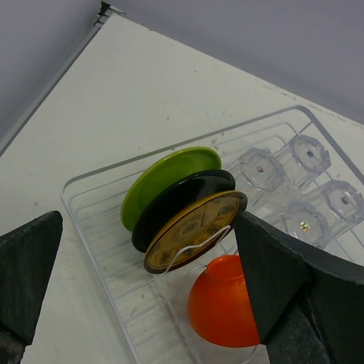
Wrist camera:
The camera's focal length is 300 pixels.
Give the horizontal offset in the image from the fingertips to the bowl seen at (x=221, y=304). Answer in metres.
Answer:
0.069 m to the right
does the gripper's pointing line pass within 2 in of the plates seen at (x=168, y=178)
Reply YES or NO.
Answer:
NO
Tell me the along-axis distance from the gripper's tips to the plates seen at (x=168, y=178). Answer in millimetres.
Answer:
142 mm
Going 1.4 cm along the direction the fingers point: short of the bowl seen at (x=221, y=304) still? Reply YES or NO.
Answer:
YES
